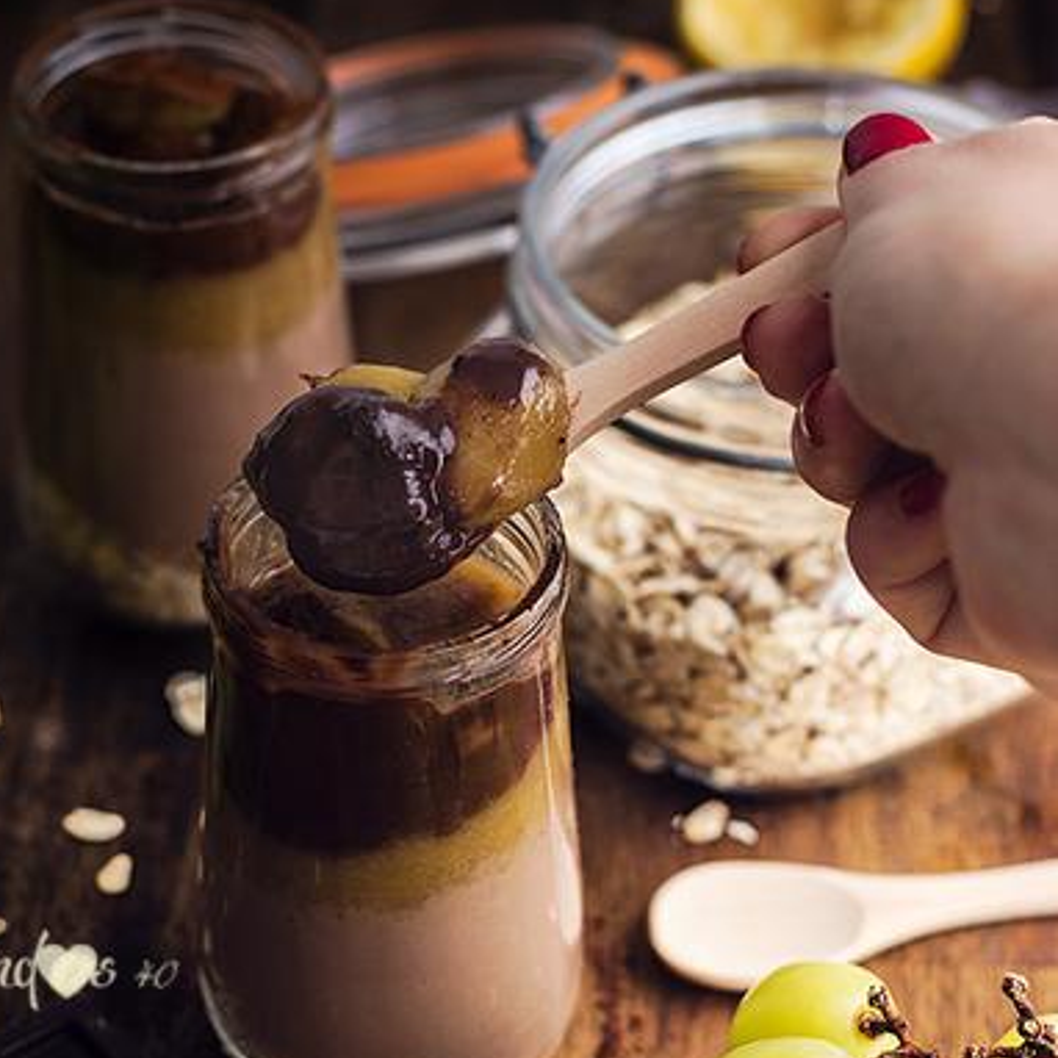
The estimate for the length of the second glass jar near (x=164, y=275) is 114 millimeters.
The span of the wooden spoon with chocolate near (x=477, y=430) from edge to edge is 25 millimeters.
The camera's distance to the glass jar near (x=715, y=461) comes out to 695 millimeters.
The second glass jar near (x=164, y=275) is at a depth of 710 millimeters.
